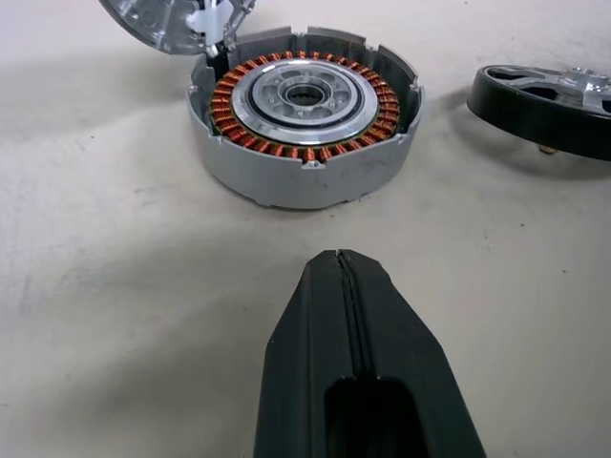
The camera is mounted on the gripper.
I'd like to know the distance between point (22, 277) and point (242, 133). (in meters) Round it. 0.09m
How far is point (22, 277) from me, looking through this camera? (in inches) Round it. 5in
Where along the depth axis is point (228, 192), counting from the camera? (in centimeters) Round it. 15cm
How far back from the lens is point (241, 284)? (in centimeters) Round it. 13cm
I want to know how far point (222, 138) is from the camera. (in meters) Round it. 0.13m
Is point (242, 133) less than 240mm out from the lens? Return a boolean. True
